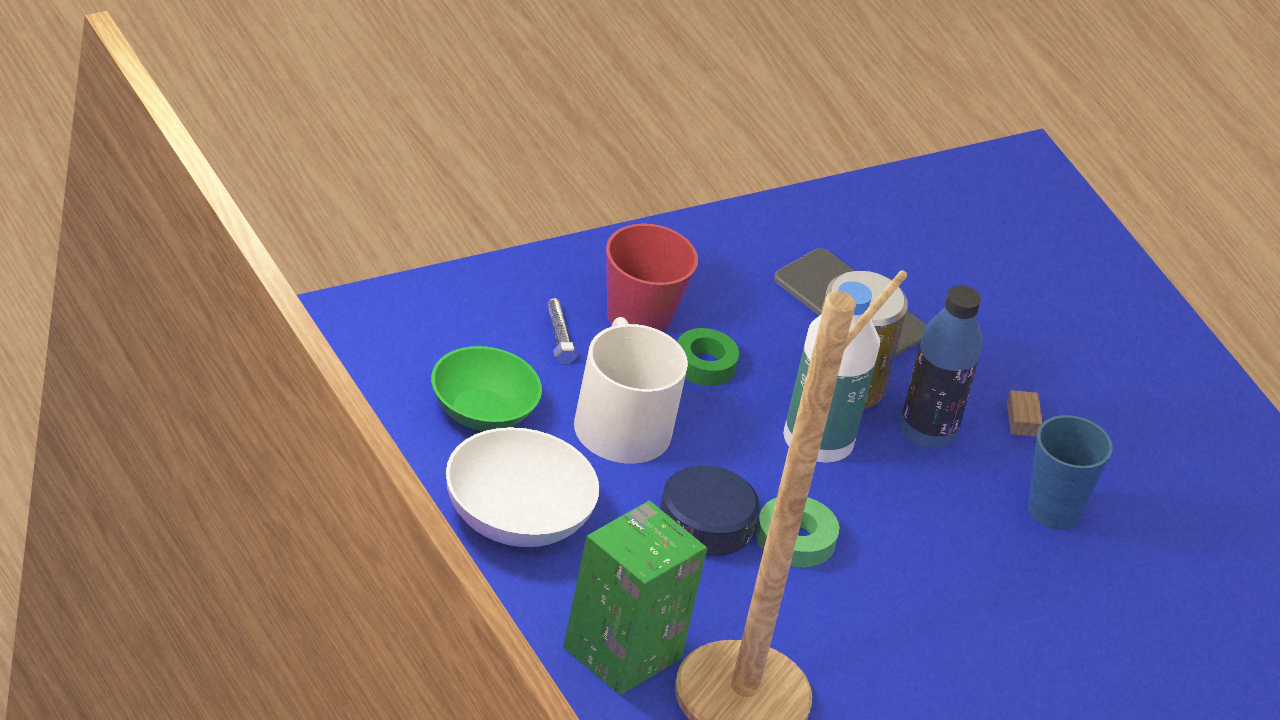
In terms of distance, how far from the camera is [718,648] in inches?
170.11

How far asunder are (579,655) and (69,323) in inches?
21.49

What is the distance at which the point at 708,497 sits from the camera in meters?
4.428

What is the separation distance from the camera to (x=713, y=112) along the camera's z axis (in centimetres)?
599.1

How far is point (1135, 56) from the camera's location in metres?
6.205

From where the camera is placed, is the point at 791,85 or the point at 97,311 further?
the point at 791,85

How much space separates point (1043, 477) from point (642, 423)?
357 millimetres

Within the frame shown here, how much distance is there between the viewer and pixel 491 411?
4512 millimetres

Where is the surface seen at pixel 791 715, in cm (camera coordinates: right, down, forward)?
(12.7, 29.8, 427.5)

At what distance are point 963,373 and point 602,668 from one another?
18.44 inches

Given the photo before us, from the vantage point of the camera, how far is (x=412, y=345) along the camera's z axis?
4.567 m

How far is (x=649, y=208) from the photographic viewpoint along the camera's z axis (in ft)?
19.160

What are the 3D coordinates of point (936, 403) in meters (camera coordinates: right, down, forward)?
(0.264, 0.039, 4.540)

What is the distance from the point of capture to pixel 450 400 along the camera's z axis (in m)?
4.511

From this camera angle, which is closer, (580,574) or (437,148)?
(580,574)

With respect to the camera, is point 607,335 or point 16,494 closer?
point 607,335

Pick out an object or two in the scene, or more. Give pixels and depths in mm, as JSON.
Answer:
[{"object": "bowl", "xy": [521, 486], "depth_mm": 4445}]

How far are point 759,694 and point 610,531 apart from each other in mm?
195
